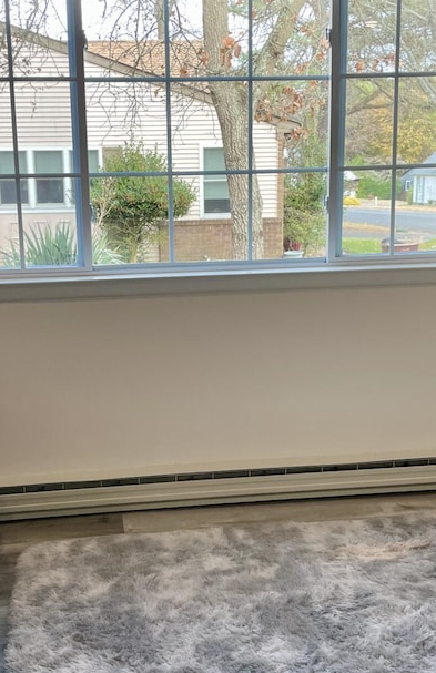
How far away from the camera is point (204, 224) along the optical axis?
3267 mm

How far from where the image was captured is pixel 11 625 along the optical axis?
243cm

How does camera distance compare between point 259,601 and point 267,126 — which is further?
point 267,126

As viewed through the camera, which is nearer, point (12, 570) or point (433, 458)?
point (12, 570)

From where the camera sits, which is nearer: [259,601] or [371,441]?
[259,601]

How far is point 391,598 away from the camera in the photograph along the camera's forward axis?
8.35ft

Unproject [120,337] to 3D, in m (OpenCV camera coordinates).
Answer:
(-0.38, 0.00, 3.19)

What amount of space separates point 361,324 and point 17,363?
4.54ft

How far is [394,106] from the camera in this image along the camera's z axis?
3.26 meters

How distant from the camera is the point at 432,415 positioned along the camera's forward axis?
3432 mm

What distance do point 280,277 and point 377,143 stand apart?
26.9 inches

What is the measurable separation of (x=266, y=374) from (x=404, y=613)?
1.16 meters

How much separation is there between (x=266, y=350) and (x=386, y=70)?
1.22m

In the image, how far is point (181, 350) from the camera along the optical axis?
3.24 meters

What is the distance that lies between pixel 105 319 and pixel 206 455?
0.70m

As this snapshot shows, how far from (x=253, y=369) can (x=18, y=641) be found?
1.41 metres

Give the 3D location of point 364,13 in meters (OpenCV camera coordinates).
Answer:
(0.58, -1.27, 3.18)

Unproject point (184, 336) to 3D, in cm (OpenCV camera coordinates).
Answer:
(-13, 0, 323)

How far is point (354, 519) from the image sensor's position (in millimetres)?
3165

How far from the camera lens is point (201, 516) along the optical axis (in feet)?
10.6

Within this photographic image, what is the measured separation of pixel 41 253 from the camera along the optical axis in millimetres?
3193
